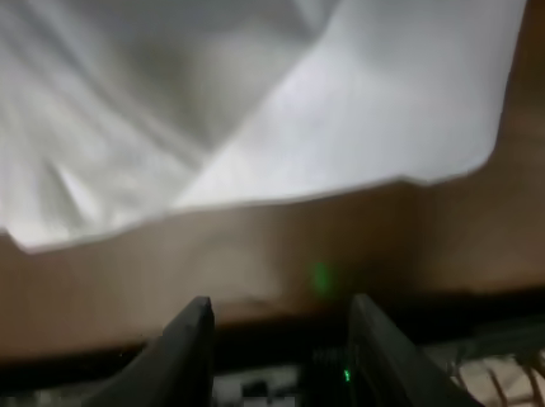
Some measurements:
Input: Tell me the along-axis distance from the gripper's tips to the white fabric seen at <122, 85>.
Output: 8.7 cm in the pointing direction.
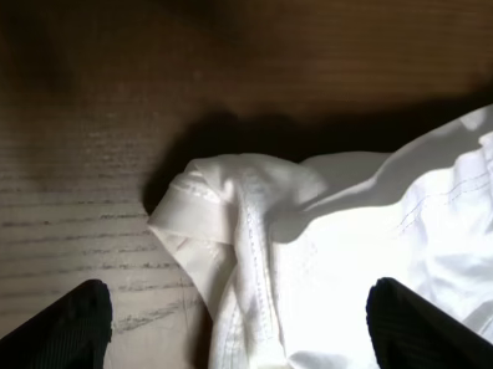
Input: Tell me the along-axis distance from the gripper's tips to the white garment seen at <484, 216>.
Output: 9.0 cm in the pointing direction.
